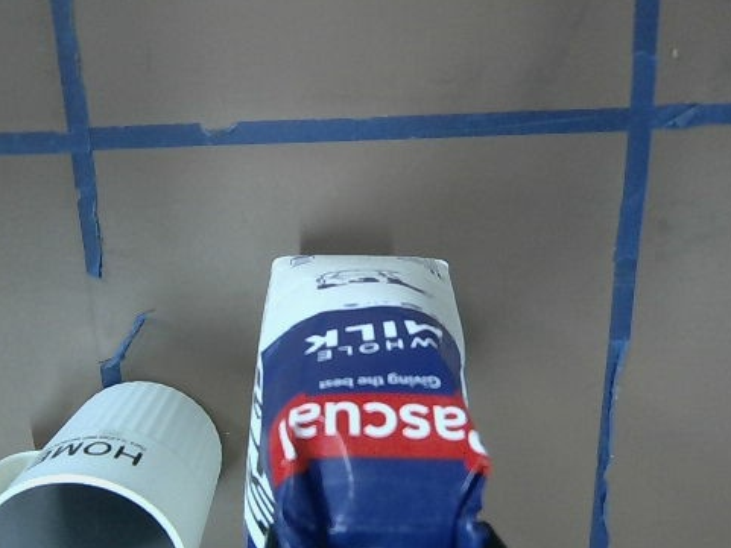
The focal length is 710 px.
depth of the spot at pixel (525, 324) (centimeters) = 33.6
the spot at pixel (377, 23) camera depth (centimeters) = 30.2
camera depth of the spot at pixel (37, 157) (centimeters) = 31.3
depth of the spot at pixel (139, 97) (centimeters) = 30.8
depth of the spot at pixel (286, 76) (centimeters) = 30.7
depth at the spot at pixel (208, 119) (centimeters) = 31.1
